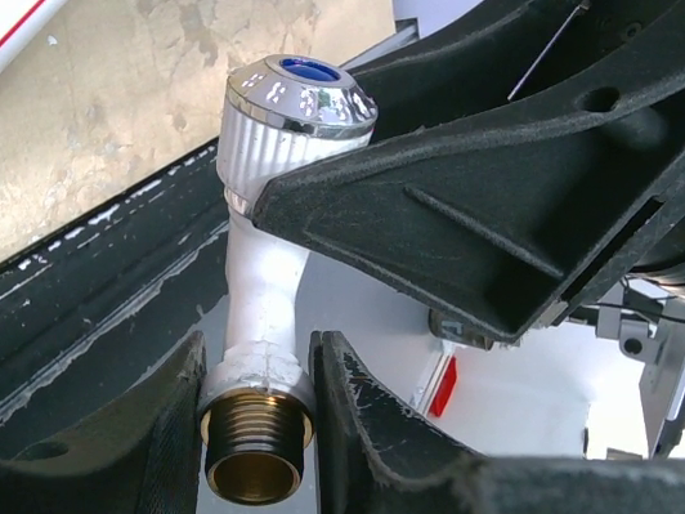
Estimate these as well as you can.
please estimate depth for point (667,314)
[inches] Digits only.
29.8
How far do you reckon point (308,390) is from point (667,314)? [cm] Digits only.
77.0
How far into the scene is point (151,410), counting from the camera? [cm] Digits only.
8.5
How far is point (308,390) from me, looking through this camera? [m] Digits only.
0.122
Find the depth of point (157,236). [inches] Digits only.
14.5
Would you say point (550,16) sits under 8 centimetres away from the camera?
No.
